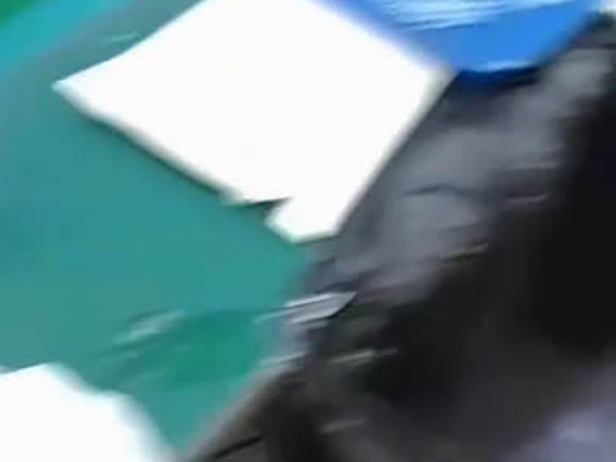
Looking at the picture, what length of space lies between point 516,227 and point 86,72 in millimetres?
261

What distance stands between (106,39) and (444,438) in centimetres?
31.1

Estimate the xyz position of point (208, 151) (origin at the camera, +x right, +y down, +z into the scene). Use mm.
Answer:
(-54, -43, 576)

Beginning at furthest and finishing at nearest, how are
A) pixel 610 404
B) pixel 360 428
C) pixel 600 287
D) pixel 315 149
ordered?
pixel 600 287 > pixel 610 404 > pixel 315 149 > pixel 360 428

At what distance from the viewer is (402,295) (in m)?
0.517

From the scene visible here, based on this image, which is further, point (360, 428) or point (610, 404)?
point (610, 404)

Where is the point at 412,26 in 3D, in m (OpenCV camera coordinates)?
(0.067, -0.130, 0.661)

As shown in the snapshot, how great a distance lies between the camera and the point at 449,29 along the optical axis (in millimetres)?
658

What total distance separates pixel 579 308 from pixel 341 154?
48.8 cm

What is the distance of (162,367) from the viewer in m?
0.500

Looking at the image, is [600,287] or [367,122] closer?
[367,122]

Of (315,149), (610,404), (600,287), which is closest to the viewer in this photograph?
(315,149)

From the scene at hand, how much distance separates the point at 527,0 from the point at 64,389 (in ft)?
1.317

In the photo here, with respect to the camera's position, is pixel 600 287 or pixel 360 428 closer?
pixel 360 428

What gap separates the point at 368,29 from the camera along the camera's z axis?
658mm

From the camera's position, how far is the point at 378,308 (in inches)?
20.42

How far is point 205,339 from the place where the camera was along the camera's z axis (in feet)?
1.675

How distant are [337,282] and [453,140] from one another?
0.121 metres

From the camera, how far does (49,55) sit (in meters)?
0.619

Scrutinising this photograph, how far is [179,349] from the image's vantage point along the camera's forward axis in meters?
0.508

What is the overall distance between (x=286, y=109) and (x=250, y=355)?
165mm

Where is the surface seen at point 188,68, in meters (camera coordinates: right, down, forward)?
(-0.069, -0.095, 0.624)

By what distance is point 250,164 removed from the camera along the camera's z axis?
57.2 centimetres
